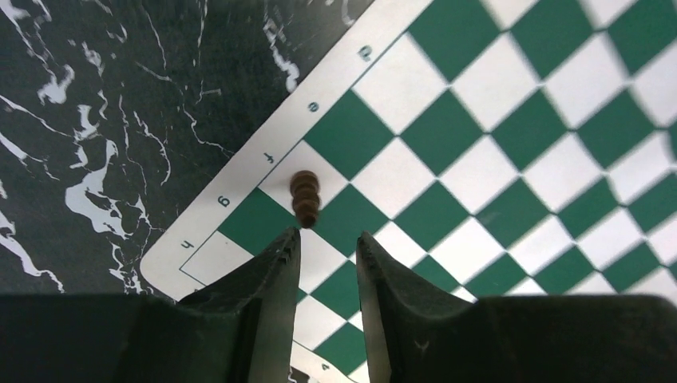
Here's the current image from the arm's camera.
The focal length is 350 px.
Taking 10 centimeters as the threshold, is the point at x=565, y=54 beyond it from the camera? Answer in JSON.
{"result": true}
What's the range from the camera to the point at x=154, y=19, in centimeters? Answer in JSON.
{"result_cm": 15.5}
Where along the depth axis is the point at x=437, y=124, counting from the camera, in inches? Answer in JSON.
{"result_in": 7.4}
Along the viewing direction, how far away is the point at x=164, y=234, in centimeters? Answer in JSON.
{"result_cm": 19.9}
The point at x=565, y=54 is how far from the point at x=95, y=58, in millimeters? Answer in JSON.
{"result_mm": 234}
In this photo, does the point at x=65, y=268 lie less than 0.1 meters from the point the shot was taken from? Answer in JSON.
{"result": false}
